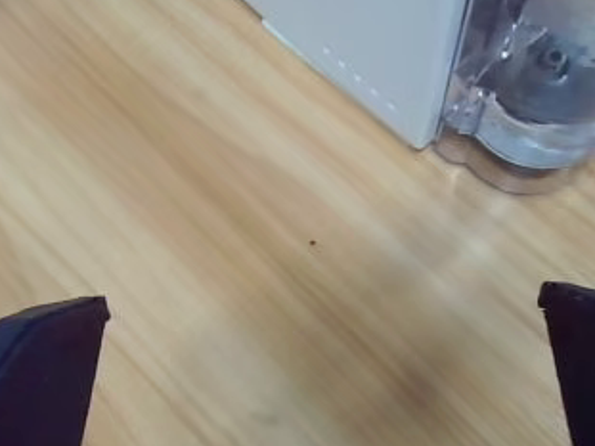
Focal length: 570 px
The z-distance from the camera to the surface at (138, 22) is 36.6 cm.
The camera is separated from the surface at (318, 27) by 30.9 cm.
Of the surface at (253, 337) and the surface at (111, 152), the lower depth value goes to the surface at (253, 337).
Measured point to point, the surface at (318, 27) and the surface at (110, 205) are 14.1 cm apart.
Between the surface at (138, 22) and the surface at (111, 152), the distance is 8.9 cm.
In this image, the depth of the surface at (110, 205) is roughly 31.2 cm.
